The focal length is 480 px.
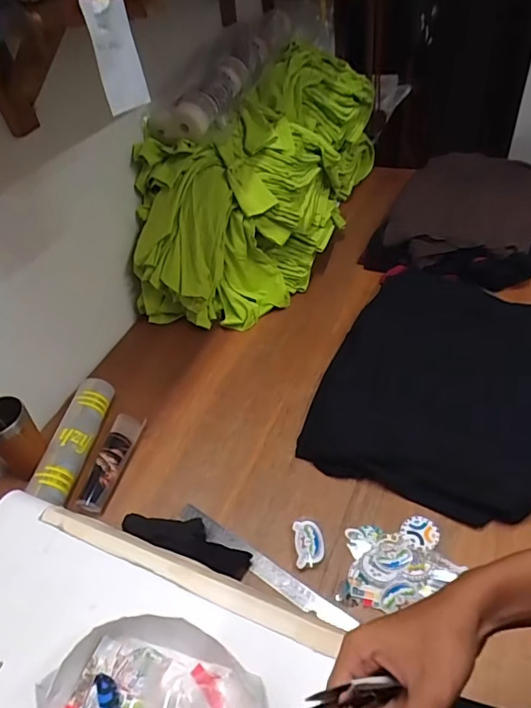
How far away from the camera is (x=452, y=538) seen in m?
0.731

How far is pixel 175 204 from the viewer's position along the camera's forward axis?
99.7 cm

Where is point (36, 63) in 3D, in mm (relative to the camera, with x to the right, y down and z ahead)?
(-327, -414, 688)

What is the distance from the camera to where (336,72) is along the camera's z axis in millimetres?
1230

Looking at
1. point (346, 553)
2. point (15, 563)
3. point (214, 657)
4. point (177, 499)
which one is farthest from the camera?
point (177, 499)

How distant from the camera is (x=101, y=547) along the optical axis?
56.9 cm

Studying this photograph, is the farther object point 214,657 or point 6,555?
point 6,555

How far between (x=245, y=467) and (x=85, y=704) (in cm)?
42.2

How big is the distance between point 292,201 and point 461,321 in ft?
1.768

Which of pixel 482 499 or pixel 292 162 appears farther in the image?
pixel 292 162

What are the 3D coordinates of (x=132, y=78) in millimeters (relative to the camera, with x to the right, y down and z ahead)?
(-148, -305, 534)

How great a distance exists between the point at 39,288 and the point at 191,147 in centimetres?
41.7

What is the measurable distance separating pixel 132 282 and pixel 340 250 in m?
0.537

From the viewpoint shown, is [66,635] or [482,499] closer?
[66,635]

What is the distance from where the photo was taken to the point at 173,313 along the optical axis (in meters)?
1.105

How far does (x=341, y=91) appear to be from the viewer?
4.114 ft

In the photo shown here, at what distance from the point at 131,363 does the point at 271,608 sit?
0.610 metres

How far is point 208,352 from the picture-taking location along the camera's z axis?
3.428 feet

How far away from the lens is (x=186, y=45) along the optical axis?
102.9 centimetres

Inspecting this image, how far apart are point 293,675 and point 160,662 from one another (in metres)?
0.131

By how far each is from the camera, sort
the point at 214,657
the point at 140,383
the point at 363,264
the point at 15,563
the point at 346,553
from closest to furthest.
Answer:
the point at 214,657 → the point at 15,563 → the point at 346,553 → the point at 140,383 → the point at 363,264

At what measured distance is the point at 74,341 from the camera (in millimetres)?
917

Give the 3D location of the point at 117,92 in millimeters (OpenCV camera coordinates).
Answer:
(-157, -278, 513)
